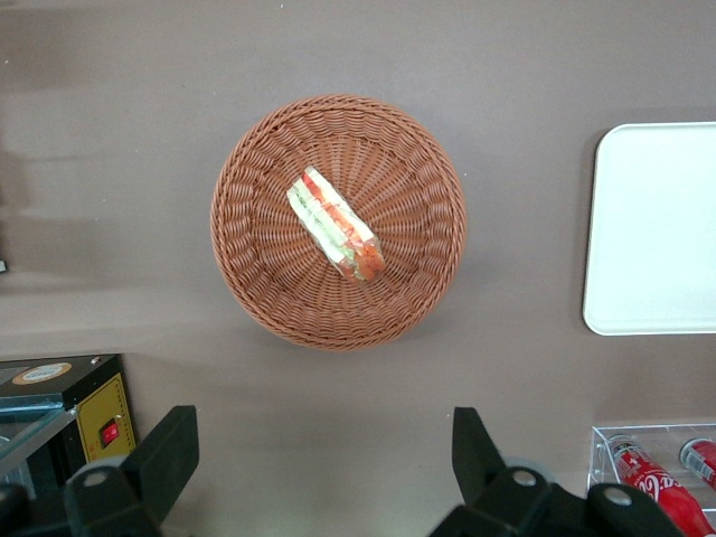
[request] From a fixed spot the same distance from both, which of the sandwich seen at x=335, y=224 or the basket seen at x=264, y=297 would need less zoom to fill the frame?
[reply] The basket.
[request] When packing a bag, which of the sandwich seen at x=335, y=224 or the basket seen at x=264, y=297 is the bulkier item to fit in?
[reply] The basket.
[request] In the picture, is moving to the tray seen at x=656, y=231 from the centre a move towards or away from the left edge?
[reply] Away from.
